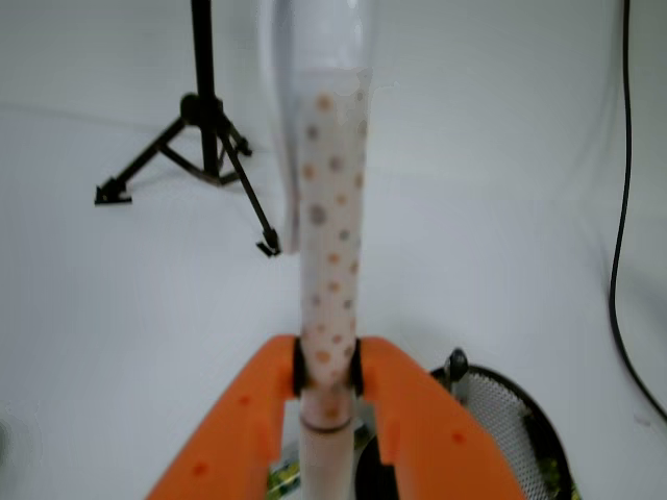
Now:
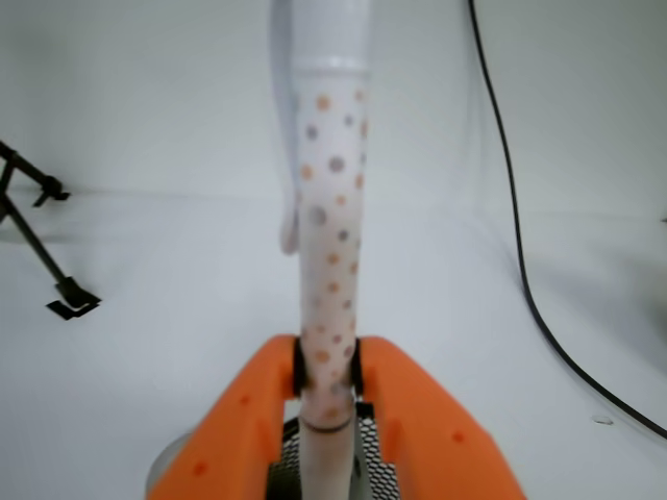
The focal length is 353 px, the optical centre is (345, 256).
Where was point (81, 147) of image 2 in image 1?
[266, 118]
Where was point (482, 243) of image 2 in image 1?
[580, 241]
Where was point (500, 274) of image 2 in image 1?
[590, 275]
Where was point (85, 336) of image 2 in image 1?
[280, 270]
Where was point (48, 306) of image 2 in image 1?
[257, 245]
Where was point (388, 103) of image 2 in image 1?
[523, 101]
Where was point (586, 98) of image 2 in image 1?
out of view
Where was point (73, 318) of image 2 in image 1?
[272, 257]
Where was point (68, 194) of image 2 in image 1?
[251, 152]
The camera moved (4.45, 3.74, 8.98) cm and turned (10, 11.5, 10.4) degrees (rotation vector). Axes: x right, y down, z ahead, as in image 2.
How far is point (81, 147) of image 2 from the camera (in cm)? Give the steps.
In image 1: (266, 118)
Lens distortion: small
Without the rotation = (266, 118) rotated by (-10, -11.5, -10.4) degrees = (174, 201)
Shift in x = 174 - 81 = 93 px
Pixels from centre = 174 - 345 = -171 px
Depth = (focal length × move right - pixels from centre × move ahead) / shift = (353 × 4.45 - (-171) × 8.98) / 93 = (1570.85 - (-1535.58)) / 93 = 3106.43 / 93 = 33.4 cm
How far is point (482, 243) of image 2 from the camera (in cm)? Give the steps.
In image 1: (580, 241)
Lens distortion: small
Without the rotation = (580, 241) rotated by (-10, -11.5, -10.4) degrees = (488, 269)
Shift in y = 269 - 243 = 26 px
Pixels from centre = 269 - 256 = 13 px
Depth = (focal length × move down - pixels from centre × move ahead) / shift = (353 × 3.74 - 13 × 8.98) / 26 = (1320.22 - 116.74) / 26 = 1203.48 / 26 = 46.3 cm
